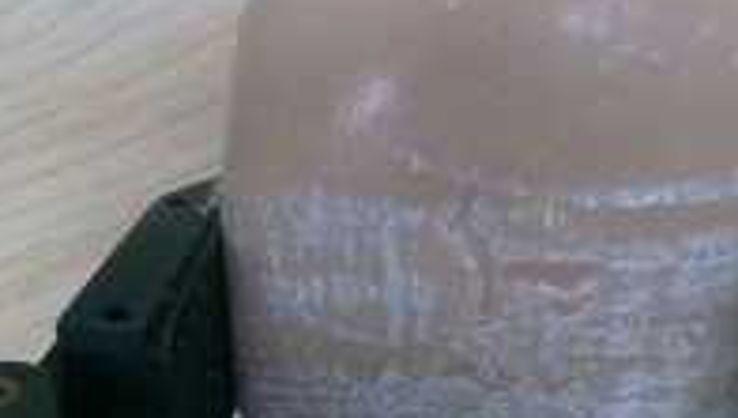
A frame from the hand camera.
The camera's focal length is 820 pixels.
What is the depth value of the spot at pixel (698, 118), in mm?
68 mm

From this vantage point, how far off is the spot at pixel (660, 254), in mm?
68 mm

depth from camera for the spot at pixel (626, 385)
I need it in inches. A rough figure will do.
3 in

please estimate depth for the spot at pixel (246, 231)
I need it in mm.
72 mm

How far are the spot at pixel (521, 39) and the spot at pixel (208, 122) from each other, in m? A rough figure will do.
0.11 m

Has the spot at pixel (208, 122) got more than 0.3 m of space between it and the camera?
no

